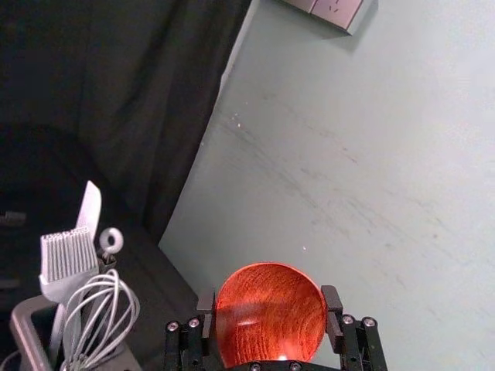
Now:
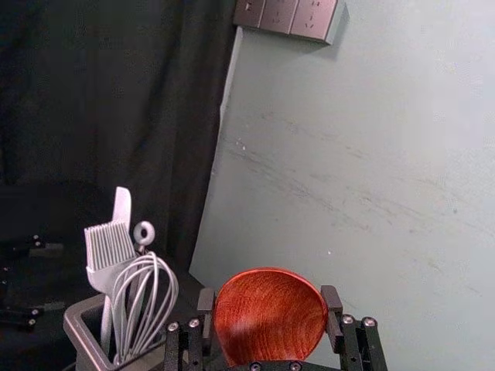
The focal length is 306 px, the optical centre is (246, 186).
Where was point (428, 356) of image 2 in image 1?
hidden
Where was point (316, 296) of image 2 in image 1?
on the gripper
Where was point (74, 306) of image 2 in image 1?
[24, 304]
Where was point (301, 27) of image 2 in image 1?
[324, 8]
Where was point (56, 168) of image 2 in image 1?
[33, 112]
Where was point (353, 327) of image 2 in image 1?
on the gripper
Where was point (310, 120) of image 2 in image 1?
[312, 112]
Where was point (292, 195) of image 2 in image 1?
[279, 184]
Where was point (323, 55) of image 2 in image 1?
[341, 45]
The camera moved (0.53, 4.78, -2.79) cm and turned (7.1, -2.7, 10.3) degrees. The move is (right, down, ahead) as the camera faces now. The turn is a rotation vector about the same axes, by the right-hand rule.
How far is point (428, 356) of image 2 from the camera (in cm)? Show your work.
Match in image 1: hidden, so can't triangulate
Depth: about 61.9 cm
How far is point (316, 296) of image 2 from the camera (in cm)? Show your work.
Match in image 1: it moves with the camera, so can't triangulate
Depth: about 14.6 cm
